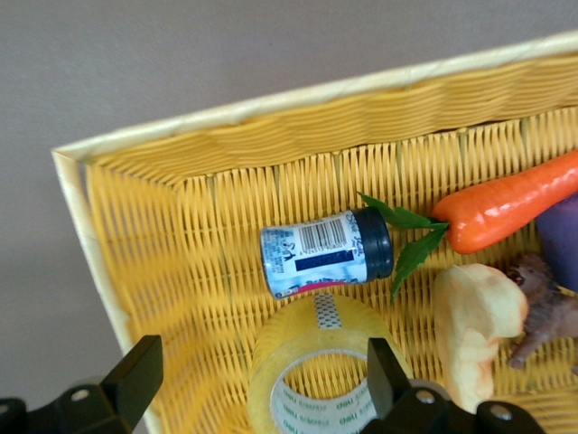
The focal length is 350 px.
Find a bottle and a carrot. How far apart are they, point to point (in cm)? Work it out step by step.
Bottle: at (340, 249), depth: about 21.0 cm
Carrot: at (484, 212), depth: about 21.5 cm
Difference in the image plane: about 9.3 cm
Depth difference = 21.5 - 21.0 = 0.5 cm
Total distance = sqrt(difference in the image plane^2 + depth difference^2) = sqrt(9.3^2 + 0.5^2) = 9.3 cm
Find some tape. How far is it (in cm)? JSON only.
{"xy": [321, 325], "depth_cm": 22.2}
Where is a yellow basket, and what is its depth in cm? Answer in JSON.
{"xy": [173, 202], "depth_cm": 24.4}
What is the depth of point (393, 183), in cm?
24.5
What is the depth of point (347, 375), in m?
0.280
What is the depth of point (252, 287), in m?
0.263
